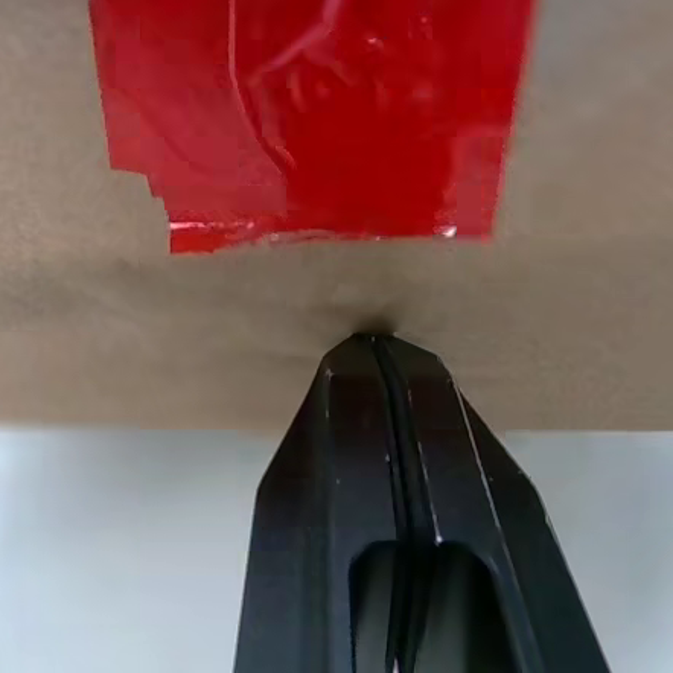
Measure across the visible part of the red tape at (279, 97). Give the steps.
Physical size ≈ 4.5 cm
Edges: (101, 97), (515, 97)
Size in the image = 515 − 101 = 414 px
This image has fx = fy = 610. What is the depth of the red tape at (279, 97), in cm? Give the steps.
Distance = focal length × physical size ÷ size in the image = 610 × 4.5 ÷ 414 = 6.6 cm
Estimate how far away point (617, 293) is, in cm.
8.4
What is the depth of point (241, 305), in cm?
8.5
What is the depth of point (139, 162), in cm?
6.9
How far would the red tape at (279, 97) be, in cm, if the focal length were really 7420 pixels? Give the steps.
Distance = focal length × physical size ÷ size in the image = 7420 × 4.5 ÷ 414 = 80.7 cm
